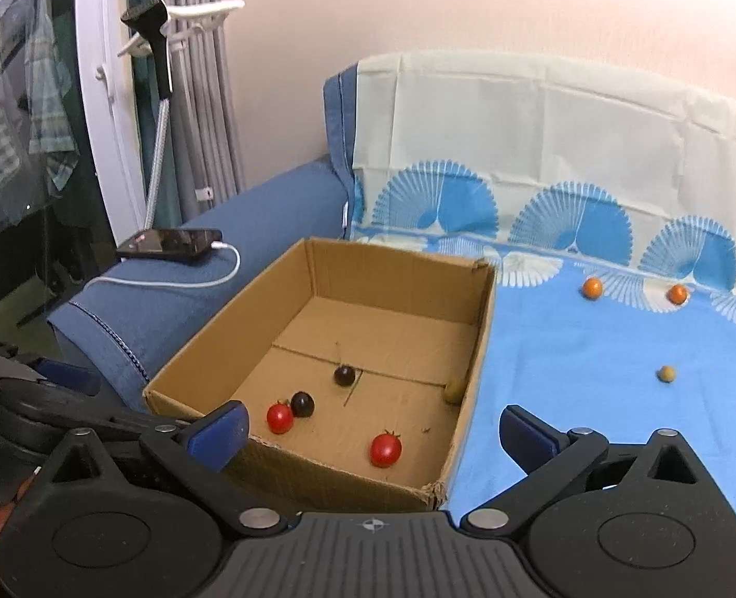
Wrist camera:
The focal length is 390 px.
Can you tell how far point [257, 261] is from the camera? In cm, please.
54.6

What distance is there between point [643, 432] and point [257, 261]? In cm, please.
57.5

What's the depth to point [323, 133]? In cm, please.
102.2

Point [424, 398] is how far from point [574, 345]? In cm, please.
26.6

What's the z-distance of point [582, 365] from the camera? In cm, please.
48.8

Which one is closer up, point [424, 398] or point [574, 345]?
point [424, 398]

